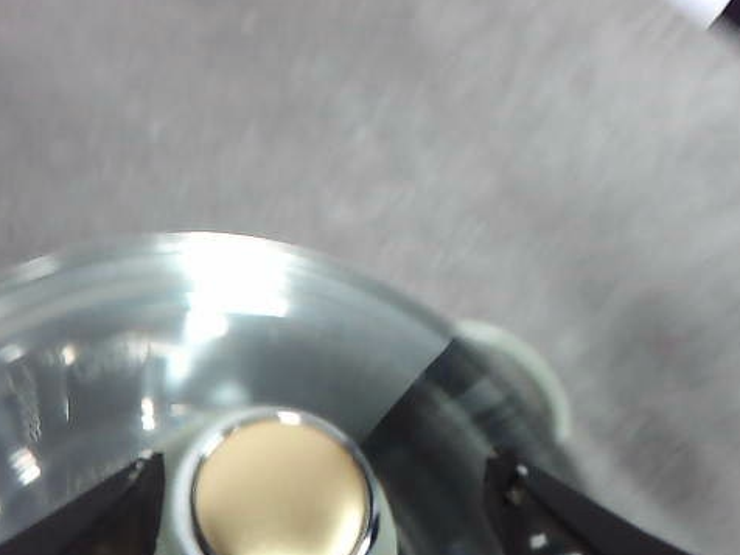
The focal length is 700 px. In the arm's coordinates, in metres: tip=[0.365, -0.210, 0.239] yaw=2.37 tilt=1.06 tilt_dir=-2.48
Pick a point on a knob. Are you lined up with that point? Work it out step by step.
Knob: at (282, 504)
Going straight down, the gripper lands at: (297, 533)
Error right in the image ≈ -0.004 m
Error up in the image ≈ 0.006 m
Image right, in the arm's axes = (cos(yaw), sin(yaw)) = (cos(2.37), sin(2.37)) = (-0.717, 0.697)
Image up, in the arm's axes = (-sin(yaw), cos(yaw)) = (-0.697, -0.717)
Move = error right × image right + error up × image up = -0.004 × (-0.717, 0.697) + 0.006 × (-0.697, -0.717) = (-0.001, -0.007) m
New position = tip + move = (0.365, -0.210) + (-0.001, -0.007) = (0.364, -0.217) m
Length of the move = √((-0.001)² + (-0.007)²) = 0.007 m
Lined up (within 0.02 m)? 0.007 < 0.02, so yes
